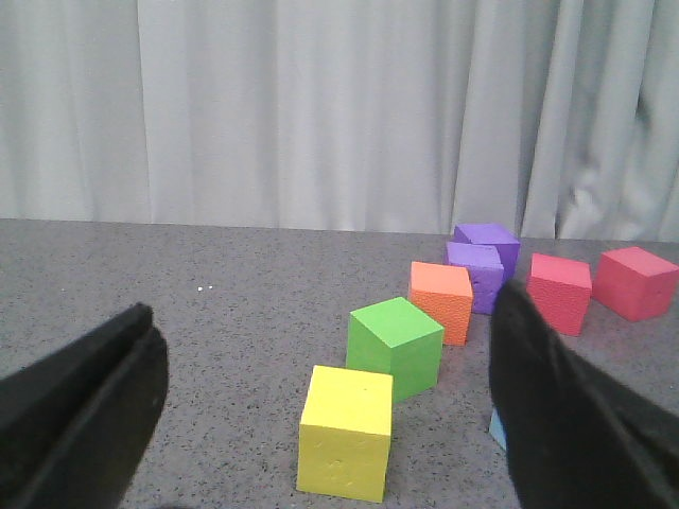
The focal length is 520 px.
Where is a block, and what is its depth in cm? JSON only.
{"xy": [345, 423], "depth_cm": 34.4}
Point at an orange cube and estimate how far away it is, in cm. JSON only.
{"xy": [439, 291], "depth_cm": 51.5}
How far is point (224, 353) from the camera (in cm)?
50.3
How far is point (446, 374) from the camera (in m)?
0.492
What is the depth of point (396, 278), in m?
0.661
